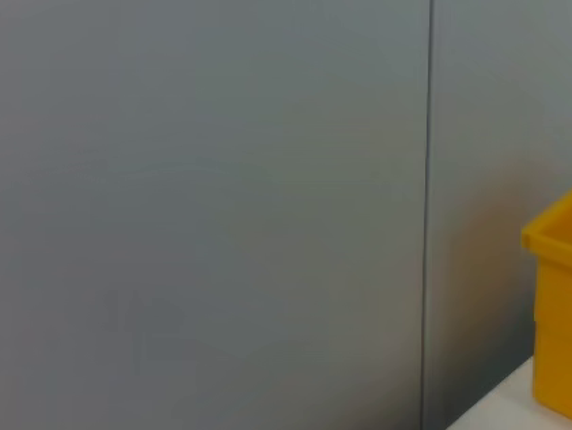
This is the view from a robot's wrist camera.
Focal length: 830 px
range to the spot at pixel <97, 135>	27cm
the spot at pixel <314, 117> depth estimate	35cm
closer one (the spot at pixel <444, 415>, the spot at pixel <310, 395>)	the spot at pixel <310, 395>
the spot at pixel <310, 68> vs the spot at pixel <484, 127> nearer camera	the spot at pixel <310, 68>
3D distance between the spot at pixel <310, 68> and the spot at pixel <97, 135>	11cm
